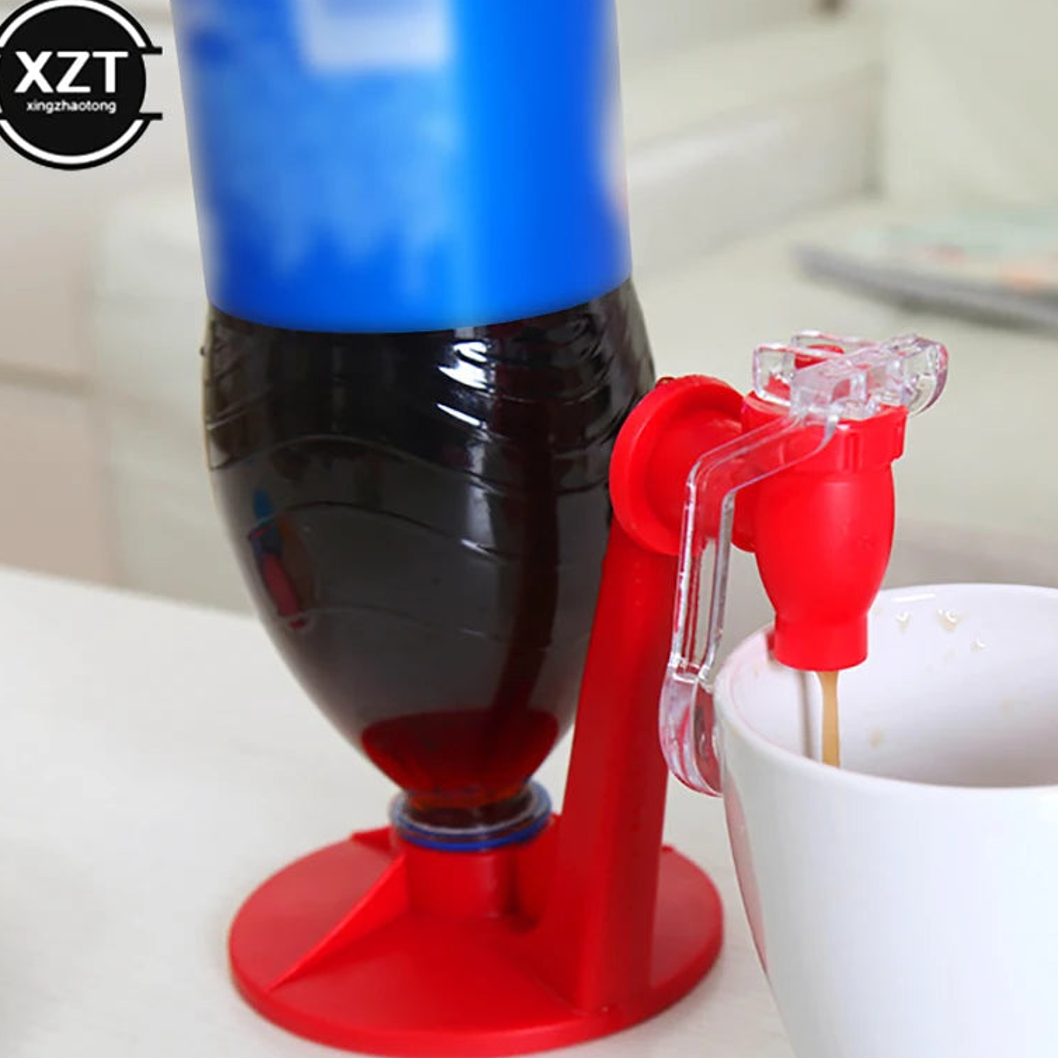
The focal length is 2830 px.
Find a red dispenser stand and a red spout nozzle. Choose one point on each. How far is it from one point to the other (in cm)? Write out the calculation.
Red dispenser stand: at (543, 888), depth ≈ 64.7 cm
Red spout nozzle: at (825, 539), depth ≈ 52.0 cm
Gap in the image plane ≈ 9.4 cm
Depth gap = 64.7 − 52.0 = 12.7 cm
Total distance = √(gap in the image plane² + depth gap²) = √(9.4² + 12.7²) = 15.8 cm
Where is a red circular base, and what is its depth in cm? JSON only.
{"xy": [435, 961], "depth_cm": 63.4}
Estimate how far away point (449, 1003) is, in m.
0.617
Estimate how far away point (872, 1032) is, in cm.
50.0
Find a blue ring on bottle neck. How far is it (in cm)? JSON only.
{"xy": [474, 832], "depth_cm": 64.7}
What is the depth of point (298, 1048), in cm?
61.3
